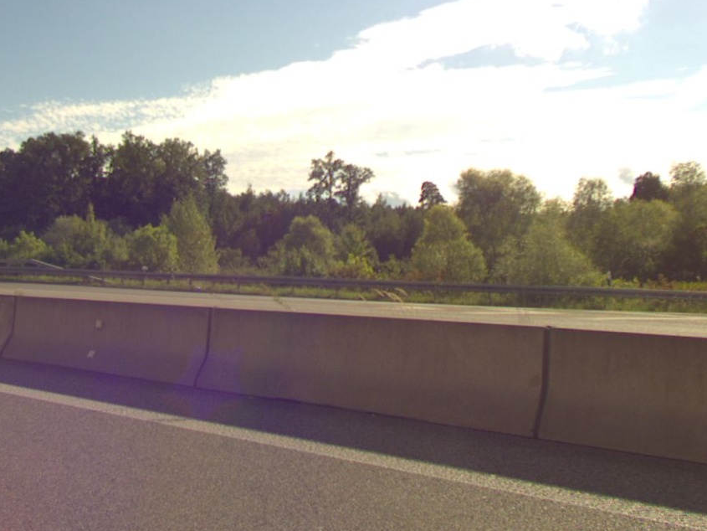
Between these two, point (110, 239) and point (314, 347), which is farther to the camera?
point (110, 239)

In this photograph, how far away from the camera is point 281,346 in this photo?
7.97 meters

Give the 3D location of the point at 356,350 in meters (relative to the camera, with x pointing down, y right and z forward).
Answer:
(0.72, 0.01, 7.47)

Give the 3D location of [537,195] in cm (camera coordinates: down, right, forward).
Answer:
(-379, 989, 4762)

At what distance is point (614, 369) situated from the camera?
6305mm

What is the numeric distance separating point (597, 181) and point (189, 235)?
3399 centimetres

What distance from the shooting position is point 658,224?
203ft

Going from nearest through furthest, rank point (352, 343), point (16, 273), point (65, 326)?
point (352, 343), point (65, 326), point (16, 273)

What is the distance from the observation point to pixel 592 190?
71365mm

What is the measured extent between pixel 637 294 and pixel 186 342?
81.4 feet

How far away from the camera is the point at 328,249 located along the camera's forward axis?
49644 millimetres

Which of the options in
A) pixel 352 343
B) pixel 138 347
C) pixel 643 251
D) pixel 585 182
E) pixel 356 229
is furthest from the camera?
pixel 585 182

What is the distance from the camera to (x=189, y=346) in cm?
860

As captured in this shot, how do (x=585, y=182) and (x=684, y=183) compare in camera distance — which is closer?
(x=684, y=183)

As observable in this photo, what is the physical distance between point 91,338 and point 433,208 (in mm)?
29835

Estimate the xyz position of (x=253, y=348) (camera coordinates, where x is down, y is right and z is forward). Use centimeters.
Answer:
(79, -99, 816)

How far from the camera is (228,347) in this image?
8.31 meters

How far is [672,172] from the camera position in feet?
177

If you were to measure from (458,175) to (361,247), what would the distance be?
9.15 metres

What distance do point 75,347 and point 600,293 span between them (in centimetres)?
2434

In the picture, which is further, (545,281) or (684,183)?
(684,183)

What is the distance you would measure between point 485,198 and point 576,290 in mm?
16207

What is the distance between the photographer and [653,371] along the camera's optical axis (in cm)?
620
